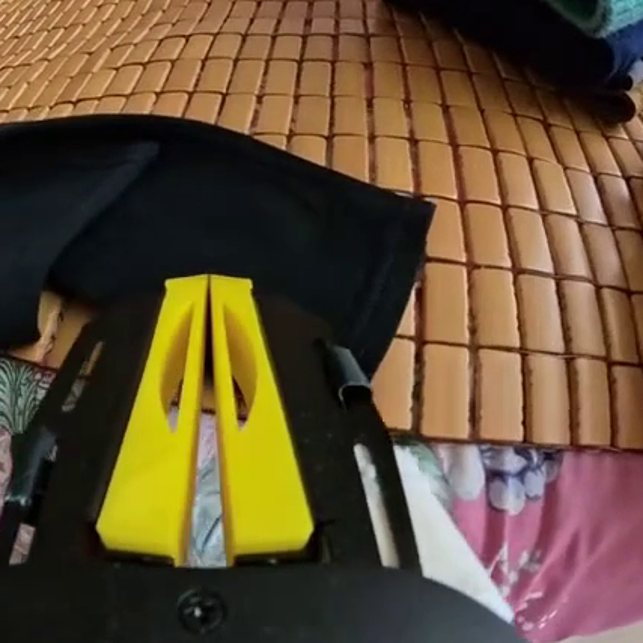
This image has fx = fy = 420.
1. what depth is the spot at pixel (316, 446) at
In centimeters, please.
7.6 cm.
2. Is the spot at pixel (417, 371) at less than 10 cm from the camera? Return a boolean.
false
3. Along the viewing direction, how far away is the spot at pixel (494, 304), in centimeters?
Its depth is about 22.0 cm.
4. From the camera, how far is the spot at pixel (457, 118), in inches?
10.9 in or so.
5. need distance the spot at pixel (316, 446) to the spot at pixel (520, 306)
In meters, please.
Straight line: 0.182 m.
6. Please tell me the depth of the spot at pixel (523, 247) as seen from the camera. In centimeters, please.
Close to 23.5 cm.
